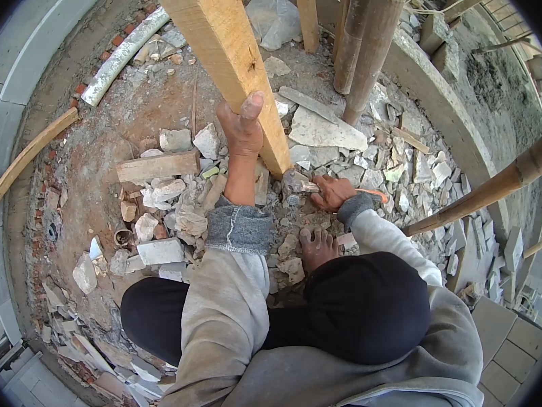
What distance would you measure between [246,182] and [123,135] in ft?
1.947

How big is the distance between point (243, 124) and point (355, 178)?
44.0 centimetres

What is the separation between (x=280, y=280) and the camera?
22.95 inches

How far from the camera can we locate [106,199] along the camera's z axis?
23.40 inches

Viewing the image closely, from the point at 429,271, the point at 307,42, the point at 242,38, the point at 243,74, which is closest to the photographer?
the point at 242,38

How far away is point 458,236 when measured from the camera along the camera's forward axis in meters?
0.650

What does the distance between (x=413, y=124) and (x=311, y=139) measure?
0.405 m

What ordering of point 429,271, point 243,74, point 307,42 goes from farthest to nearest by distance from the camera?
point 307,42 → point 429,271 → point 243,74

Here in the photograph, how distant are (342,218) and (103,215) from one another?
823 mm

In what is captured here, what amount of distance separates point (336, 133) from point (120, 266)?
2.906 ft

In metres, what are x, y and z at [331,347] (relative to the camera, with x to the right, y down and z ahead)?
(0.077, 0.178, 0.206)

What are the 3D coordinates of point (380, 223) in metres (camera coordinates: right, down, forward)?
(0.243, 0.042, 0.416)

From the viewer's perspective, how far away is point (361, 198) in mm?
455

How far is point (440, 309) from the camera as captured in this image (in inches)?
7.78

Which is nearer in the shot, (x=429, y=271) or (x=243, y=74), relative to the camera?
(x=243, y=74)

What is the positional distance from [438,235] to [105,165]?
4.364ft

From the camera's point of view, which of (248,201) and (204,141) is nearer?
(248,201)

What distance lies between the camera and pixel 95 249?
61.9 cm

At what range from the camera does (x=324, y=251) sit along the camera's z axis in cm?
54.9

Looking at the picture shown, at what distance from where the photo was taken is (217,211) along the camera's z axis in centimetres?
28.5

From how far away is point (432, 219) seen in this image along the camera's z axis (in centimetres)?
35.3

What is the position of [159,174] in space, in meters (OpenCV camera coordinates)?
(-0.318, -0.086, 0.534)

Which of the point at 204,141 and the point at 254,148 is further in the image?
the point at 204,141
